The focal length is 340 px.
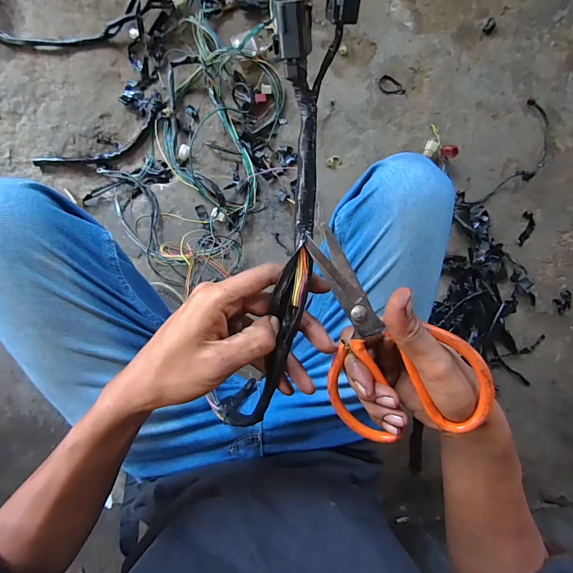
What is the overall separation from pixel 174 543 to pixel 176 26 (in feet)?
2.667

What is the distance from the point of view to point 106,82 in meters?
0.657

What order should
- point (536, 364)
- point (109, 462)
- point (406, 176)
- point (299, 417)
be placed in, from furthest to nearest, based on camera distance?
point (536, 364) > point (299, 417) > point (406, 176) > point (109, 462)

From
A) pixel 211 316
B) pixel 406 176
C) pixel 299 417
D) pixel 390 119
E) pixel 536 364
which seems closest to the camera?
pixel 211 316

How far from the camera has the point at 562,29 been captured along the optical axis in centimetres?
69.6

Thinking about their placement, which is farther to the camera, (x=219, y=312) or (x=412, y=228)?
(x=412, y=228)

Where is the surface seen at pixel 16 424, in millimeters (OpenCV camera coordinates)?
(-532, 272, 698)

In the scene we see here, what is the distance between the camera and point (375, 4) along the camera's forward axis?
0.668 metres

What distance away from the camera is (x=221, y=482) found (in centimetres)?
37.3

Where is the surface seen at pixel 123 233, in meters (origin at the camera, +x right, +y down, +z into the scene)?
(-0.318, -0.104, 0.678)

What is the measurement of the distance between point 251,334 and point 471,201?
26.49 inches

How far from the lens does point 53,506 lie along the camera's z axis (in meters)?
0.279

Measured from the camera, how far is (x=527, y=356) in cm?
76.6

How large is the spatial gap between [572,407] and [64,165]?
1.233 meters

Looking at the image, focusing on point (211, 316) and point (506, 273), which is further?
point (506, 273)

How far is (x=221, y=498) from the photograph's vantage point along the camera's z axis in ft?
1.178

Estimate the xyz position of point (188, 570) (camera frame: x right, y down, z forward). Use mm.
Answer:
(-83, 245, 299)

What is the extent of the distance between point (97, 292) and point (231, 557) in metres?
0.282

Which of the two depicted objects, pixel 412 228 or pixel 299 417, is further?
pixel 299 417

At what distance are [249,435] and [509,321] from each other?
0.656m

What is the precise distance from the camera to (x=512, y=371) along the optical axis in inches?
29.63

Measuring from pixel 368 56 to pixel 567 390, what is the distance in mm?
876

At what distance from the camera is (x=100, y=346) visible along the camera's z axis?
364 millimetres
